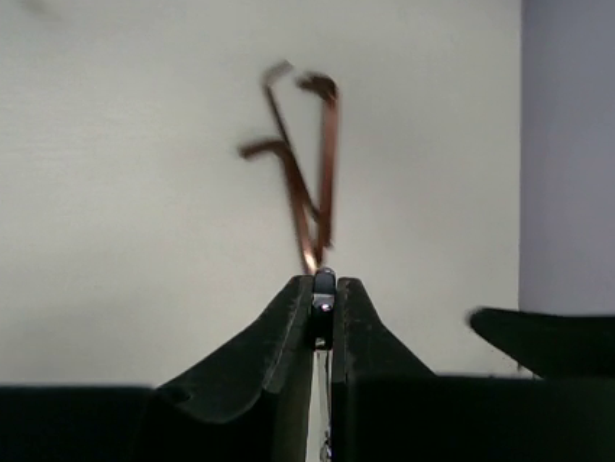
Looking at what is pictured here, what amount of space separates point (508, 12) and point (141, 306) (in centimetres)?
57.2

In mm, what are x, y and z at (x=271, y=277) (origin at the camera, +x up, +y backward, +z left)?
(-36, -441, 27)

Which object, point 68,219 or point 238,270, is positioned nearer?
point 68,219

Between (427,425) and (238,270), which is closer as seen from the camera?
(427,425)

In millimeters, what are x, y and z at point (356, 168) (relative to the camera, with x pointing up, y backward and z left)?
(55, -502, -44)

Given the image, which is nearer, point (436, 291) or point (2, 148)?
point (2, 148)

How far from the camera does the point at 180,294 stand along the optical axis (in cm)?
38.4

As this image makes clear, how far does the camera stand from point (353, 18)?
48.0cm

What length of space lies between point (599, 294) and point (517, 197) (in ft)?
0.62

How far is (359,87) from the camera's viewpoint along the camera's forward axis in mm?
494

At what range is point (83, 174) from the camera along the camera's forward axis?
0.33 metres

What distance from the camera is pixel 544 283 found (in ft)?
2.70

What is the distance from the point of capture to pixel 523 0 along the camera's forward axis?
712 mm

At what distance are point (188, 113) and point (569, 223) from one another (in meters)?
0.62

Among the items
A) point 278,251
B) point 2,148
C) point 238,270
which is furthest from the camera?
point 278,251

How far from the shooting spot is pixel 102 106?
0.33m

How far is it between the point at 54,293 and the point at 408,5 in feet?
1.32

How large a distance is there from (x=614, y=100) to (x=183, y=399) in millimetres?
804

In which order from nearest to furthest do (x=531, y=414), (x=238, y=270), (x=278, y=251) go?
(x=531, y=414) < (x=238, y=270) < (x=278, y=251)

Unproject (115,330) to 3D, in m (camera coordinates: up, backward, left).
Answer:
(-0.061, -0.353, 0.117)

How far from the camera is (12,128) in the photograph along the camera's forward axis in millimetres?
302

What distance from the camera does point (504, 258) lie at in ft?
2.41

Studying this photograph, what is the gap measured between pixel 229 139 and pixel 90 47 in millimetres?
109
